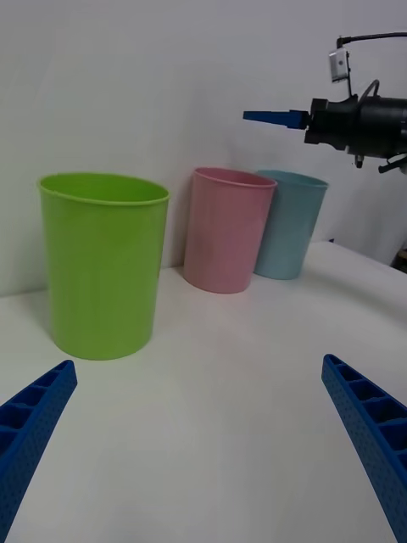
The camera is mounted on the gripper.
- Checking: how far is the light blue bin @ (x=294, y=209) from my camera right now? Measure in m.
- Around 0.64 meters
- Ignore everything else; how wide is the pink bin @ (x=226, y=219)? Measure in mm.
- Around 134 millimeters
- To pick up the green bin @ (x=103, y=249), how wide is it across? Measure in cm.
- Around 13 centimeters
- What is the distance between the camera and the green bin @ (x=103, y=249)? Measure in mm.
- Around 365 millimeters
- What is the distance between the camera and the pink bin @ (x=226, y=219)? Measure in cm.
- Around 56 centimeters
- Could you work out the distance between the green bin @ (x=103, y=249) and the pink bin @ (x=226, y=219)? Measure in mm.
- Around 256 millimeters
